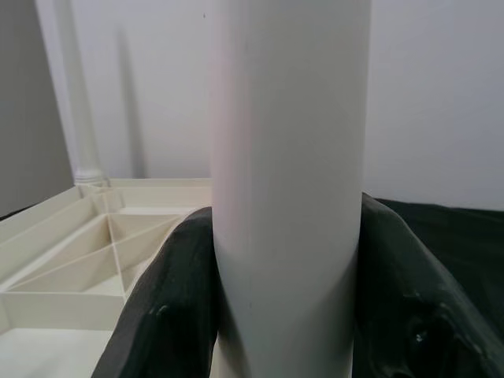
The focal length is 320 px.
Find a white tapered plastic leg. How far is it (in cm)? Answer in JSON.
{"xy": [289, 63], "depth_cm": 5.7}
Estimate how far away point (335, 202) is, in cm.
6.3
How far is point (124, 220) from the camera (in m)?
0.404
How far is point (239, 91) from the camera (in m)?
0.061
